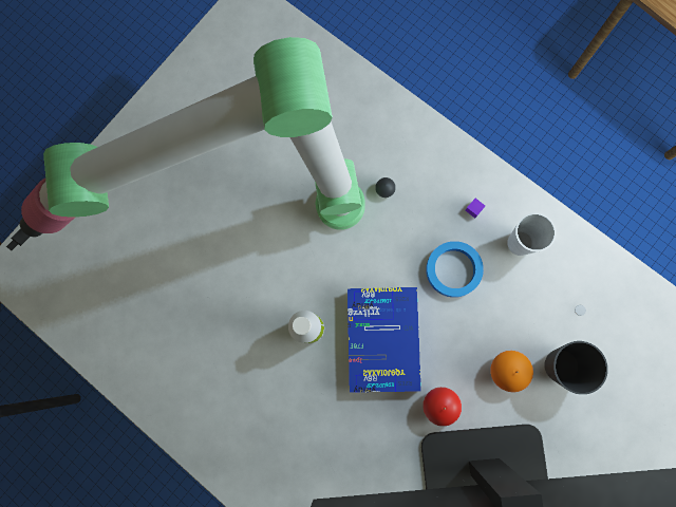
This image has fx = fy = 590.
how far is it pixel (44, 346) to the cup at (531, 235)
146.8 cm
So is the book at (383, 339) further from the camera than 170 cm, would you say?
no
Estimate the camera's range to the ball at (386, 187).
113.9 cm
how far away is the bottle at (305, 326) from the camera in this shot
100.2 cm
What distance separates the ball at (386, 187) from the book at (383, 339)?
28.9 cm
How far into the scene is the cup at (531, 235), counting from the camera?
113.3 cm
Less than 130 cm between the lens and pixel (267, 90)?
yes
